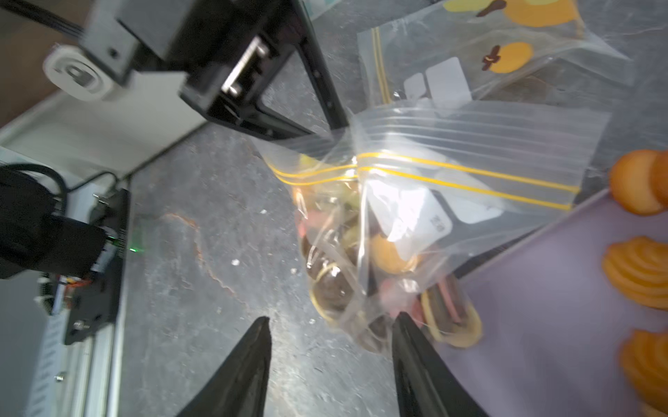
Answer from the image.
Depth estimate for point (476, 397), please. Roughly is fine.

6 inches.

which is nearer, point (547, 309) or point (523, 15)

Point (547, 309).

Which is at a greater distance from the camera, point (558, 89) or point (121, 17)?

Point (558, 89).

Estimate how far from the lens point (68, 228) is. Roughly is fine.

11 inches.

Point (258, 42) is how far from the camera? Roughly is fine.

4 inches.

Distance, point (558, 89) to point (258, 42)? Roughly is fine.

11 inches.

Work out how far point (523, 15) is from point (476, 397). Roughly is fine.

11 inches.

